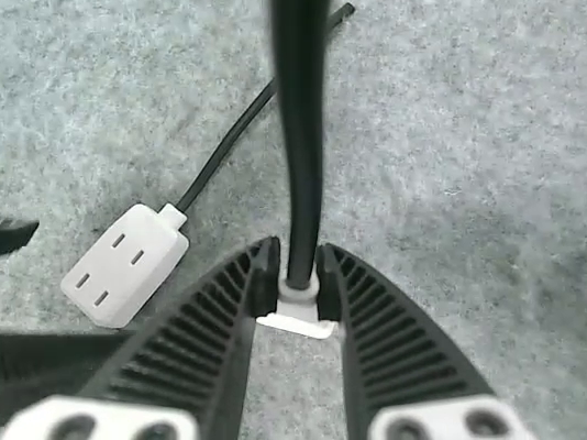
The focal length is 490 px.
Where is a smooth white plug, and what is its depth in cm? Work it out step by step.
Pixel: (119, 274)
Edge pixels: (102, 235), (159, 286)
Span in pixels = √((159 - 102)² + (286 - 235)²) = 76 px
True span ≈ 3.3 cm
Distance from the camera = focal length · true span / span in pixels = 490 · 3.3 / 76 = 21.3 cm
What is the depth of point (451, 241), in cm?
21.2
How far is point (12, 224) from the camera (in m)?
0.197
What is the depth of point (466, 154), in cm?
22.1
